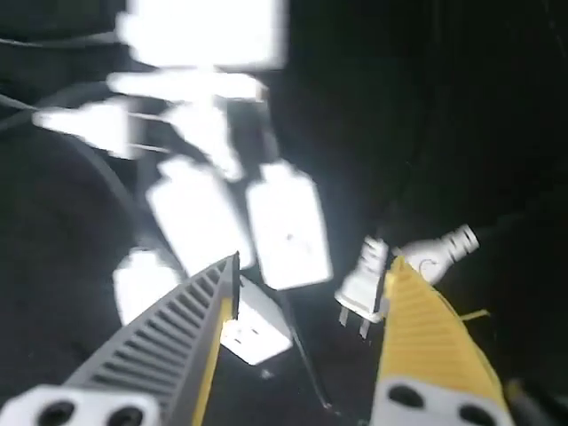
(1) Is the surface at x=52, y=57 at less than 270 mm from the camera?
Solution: Yes
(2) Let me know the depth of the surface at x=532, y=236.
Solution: The surface at x=532, y=236 sits about 201 mm away.
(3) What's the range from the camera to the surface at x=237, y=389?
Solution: Roughly 243 mm.
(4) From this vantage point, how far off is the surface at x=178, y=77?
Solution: Estimated at 158 mm.
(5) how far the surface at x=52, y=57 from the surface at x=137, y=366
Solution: approx 140 mm
